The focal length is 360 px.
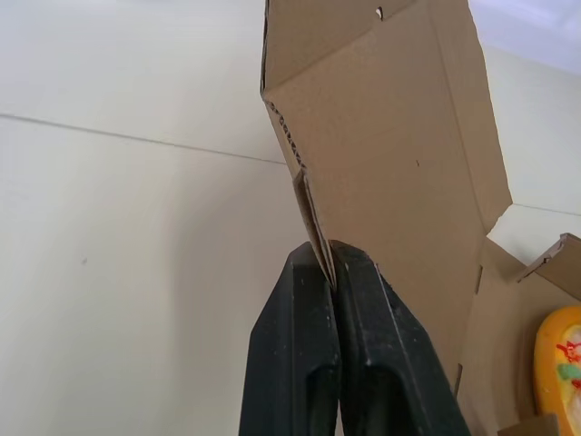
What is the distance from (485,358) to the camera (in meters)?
0.227

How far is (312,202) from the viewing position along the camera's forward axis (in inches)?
3.06

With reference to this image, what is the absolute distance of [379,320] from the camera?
0.063 meters

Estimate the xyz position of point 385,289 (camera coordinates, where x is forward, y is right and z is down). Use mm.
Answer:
(69, 18, 14)

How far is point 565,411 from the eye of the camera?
20.5cm

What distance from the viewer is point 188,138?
26.2cm

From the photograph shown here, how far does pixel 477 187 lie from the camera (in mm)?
263

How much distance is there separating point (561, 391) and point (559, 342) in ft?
0.100

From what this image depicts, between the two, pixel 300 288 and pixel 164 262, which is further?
pixel 164 262

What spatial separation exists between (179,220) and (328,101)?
12.9 cm

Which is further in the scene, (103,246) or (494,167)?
(494,167)

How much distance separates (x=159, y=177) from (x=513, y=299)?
26.2 cm

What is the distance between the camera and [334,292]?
0.071m

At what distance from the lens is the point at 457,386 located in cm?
21.5

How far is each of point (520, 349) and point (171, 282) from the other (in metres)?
0.229

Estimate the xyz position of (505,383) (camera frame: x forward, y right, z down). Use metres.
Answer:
(0.223, 0.134, 0.103)

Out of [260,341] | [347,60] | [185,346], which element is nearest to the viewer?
[260,341]

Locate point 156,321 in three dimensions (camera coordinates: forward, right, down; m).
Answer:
(0.173, -0.066, 0.050)

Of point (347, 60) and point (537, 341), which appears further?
point (537, 341)

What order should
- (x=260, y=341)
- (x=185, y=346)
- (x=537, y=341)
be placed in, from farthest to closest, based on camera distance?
(x=537, y=341) > (x=185, y=346) > (x=260, y=341)

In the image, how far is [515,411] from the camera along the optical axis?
21.6 cm

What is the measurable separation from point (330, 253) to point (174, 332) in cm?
12.4

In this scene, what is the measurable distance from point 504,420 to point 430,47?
0.725 feet
